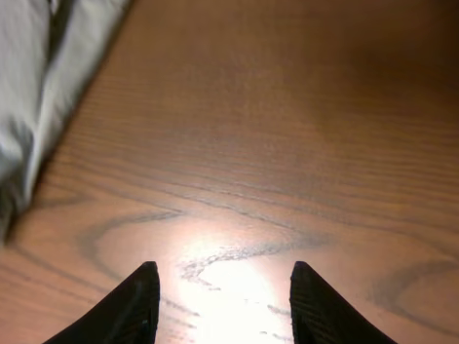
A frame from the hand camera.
Please say distance from gripper finger tip until the white cloth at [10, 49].
1: 29.3 cm
2: 15.2 cm
3: 56.3 cm
-> 1
